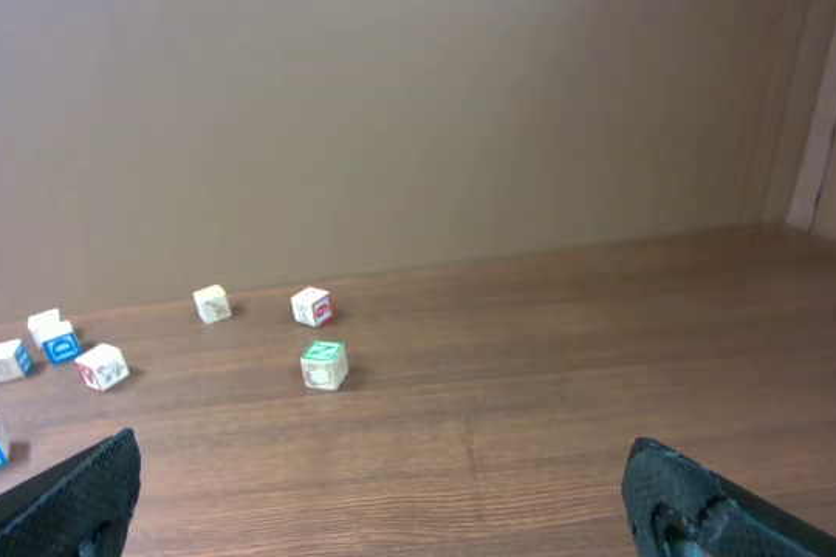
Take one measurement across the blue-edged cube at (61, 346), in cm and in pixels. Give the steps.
Actual size ≈ 4.1 cm
Edges: (52, 325), (67, 361)
Size in pixels = √((67 − 52)² + (361 − 325)²) = 39 px
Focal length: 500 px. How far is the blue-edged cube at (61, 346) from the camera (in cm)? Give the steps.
Distance = focal length × actual size ÷ size in pixels = 500 × 4.1 ÷ 39 = 52.6 cm
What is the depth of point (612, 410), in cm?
36.6
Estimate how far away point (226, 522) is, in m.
0.32
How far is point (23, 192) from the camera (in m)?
0.57
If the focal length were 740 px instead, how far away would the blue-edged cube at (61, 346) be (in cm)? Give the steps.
Distance = focal length × actual size ÷ size in pixels = 740 × 4.1 ÷ 39 = 77.8 cm
